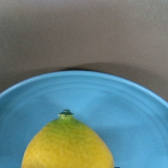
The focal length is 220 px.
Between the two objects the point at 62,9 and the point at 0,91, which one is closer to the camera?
the point at 62,9

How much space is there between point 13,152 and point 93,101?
0.087 m

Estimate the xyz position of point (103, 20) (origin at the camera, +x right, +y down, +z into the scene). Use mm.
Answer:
(14, -46, 161)

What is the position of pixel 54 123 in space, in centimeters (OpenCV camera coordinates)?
(-1.8, 2.5, 13.4)

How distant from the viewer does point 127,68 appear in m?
0.170

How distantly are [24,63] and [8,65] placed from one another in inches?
0.53

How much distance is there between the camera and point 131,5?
0.514 feet

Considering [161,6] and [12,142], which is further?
[12,142]

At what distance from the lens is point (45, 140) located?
12.2cm

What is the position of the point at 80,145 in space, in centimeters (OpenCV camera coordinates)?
(-0.2, 3.4, 11.9)

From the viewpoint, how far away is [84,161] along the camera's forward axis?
113mm

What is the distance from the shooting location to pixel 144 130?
0.575 feet

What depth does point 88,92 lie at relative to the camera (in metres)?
0.167

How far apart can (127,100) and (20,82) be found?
0.261 ft

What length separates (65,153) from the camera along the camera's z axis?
11.3 cm

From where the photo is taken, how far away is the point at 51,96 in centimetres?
17.0

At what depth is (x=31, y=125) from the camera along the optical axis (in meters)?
0.181

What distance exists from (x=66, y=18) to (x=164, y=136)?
11.9 cm

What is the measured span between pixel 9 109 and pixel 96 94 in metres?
0.069

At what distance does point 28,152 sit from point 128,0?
0.121 meters
